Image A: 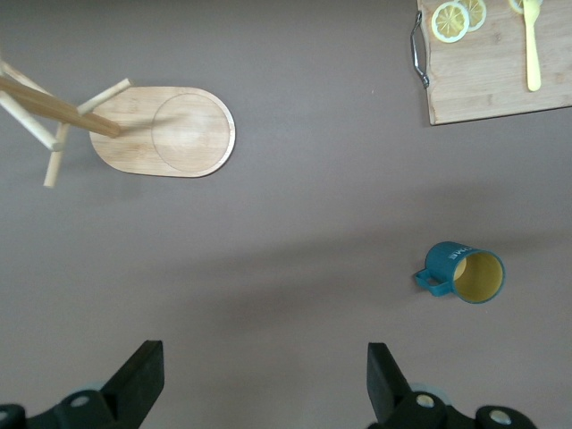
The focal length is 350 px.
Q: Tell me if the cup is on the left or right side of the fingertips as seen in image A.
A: Right.
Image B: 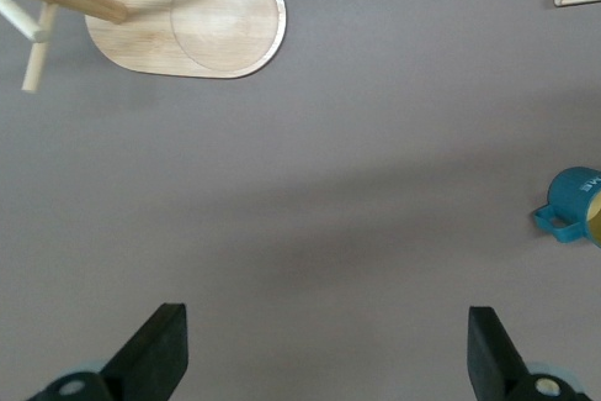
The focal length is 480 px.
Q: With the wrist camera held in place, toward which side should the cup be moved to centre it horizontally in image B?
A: Left.
